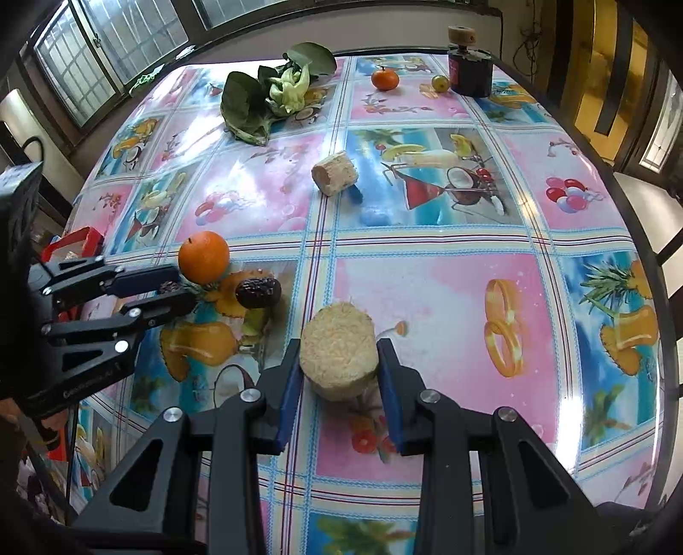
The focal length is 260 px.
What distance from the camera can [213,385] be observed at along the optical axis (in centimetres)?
13.5

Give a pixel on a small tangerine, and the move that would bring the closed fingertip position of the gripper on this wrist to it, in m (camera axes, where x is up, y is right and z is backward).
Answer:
[385,79], offset (0.280, 0.056, -0.116)

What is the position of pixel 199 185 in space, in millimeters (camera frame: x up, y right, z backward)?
(97, -142, -229)

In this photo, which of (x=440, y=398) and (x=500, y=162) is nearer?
(x=440, y=398)

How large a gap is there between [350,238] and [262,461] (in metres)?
0.14

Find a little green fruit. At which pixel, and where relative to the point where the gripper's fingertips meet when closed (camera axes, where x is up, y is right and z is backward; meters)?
[441,82], offset (0.273, 0.121, -0.100)

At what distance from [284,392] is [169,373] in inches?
4.63

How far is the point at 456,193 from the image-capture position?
0.16 m

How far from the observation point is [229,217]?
195 millimetres

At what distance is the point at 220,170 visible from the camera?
232mm

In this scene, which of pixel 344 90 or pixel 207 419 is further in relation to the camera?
pixel 344 90

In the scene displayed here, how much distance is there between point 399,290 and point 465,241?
52 millimetres

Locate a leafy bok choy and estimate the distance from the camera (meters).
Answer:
(273, 94), 0.239 meters

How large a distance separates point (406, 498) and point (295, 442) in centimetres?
6.3

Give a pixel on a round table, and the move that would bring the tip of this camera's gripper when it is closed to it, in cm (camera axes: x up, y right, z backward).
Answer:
[427,273], offset (4.1, 4.8, -1.1)

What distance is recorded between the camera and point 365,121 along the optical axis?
0.741 ft

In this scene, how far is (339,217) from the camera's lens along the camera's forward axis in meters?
0.17

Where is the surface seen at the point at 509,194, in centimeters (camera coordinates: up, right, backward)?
(6.3, 12.3, -15.3)

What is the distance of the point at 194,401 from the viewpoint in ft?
0.43

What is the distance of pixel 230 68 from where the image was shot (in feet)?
1.15

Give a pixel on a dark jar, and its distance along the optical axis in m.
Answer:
[470,73], 0.203 m

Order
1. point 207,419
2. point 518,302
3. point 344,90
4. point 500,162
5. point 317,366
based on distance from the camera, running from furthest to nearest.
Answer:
point 344,90 > point 500,162 > point 518,302 > point 317,366 > point 207,419
